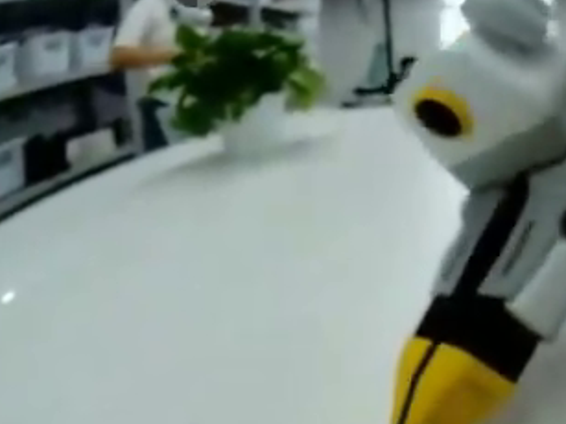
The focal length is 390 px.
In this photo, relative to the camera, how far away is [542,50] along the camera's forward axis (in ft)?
0.407

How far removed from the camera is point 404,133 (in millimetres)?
919

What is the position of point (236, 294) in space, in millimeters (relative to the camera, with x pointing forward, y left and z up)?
(282, 34, -59)

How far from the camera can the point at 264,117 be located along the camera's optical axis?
771mm

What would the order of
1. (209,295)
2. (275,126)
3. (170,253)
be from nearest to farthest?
(209,295), (170,253), (275,126)

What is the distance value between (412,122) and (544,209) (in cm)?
7.3

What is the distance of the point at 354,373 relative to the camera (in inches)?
7.21

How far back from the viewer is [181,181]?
725mm

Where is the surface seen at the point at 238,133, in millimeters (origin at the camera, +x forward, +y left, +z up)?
(780, 92, 158)

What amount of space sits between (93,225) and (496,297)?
580mm

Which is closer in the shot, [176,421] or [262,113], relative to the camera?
[176,421]

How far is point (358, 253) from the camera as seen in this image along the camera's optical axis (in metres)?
0.317

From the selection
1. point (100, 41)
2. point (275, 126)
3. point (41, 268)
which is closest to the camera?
point (41, 268)

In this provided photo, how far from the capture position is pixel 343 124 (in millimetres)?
1186

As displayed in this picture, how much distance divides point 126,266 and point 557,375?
0.376 meters

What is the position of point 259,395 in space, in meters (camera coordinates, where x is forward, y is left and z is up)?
(0.180, 0.015, -0.090)

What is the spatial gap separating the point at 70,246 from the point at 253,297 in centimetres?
35.0

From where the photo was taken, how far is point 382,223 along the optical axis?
1.220ft

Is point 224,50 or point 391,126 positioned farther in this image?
point 391,126

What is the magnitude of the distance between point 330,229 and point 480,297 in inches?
9.85

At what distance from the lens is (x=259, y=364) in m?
0.204

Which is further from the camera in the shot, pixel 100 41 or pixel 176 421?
pixel 100 41

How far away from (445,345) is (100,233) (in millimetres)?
504
